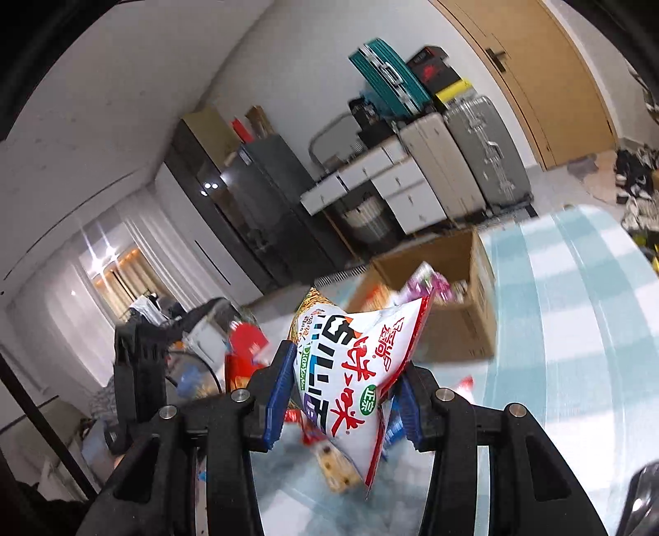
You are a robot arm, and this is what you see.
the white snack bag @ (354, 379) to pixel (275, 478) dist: 0.40 m
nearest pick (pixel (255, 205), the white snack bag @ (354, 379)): the white snack bag @ (354, 379)
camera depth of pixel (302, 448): 0.37 m
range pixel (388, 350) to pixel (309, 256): 2.65 m
